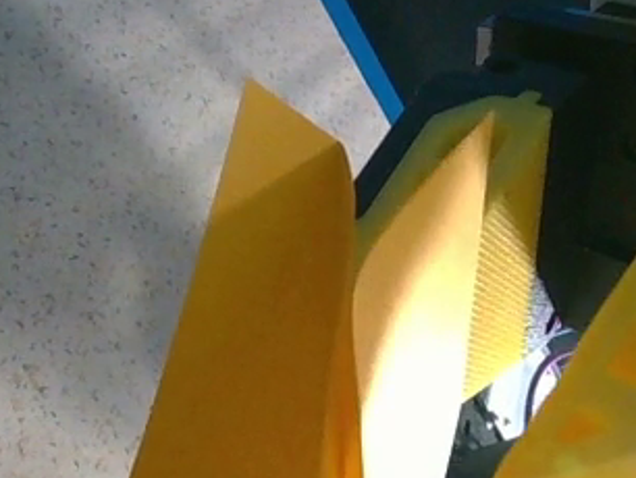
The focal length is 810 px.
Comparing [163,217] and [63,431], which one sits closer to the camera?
[63,431]

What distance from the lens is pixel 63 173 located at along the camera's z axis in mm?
331

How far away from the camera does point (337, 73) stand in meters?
0.612

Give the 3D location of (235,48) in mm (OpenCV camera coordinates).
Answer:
(-49, -112, 496)

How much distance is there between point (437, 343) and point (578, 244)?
55 mm

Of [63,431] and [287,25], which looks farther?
[287,25]

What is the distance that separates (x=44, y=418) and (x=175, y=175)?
15.4cm

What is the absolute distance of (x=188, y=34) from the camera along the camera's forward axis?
0.456 m

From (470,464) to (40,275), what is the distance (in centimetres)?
30.4

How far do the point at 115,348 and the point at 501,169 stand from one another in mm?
216

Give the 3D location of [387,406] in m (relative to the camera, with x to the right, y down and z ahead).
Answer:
(0.011, 0.025, 0.121)

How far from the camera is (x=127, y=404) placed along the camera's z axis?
1.009 ft

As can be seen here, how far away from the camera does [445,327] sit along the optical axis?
132mm

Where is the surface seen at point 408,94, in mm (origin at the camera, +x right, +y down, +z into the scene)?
(81, -127, 741)

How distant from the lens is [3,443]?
0.256 m

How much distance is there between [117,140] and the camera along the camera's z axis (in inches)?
14.44

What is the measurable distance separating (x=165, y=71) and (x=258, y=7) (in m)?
0.143

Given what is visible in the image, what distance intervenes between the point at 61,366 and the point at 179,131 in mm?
160

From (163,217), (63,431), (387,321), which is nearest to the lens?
(387,321)

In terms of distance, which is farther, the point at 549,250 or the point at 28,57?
the point at 28,57

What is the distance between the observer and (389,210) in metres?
0.133

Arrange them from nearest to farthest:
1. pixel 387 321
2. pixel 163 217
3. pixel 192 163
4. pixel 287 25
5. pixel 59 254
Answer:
pixel 387 321 < pixel 59 254 < pixel 163 217 < pixel 192 163 < pixel 287 25

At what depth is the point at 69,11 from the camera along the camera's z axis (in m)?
0.376
